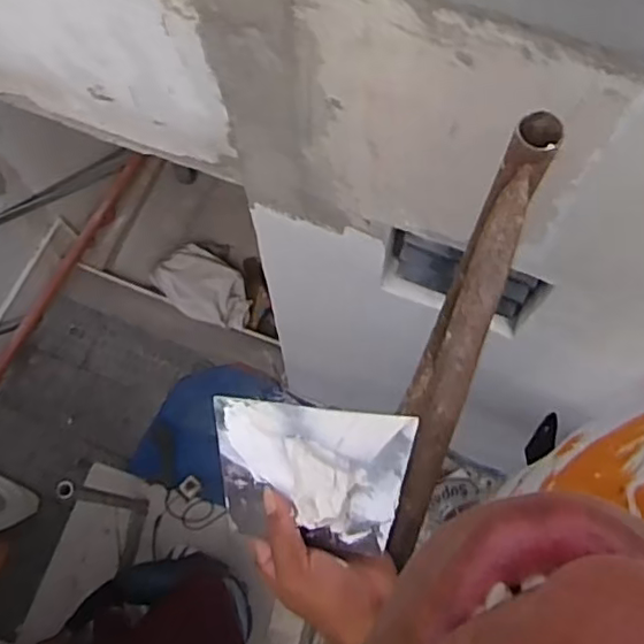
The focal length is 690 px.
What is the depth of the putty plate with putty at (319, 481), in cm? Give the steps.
Endpoints: (216, 431), (417, 431)
Physical size ≈ 14.3 cm
Apparent size = 417 − 216 = 201 px
Depth = focal length × physical size / apparent size = 690 × 14.3 / 201 = 49.1 cm
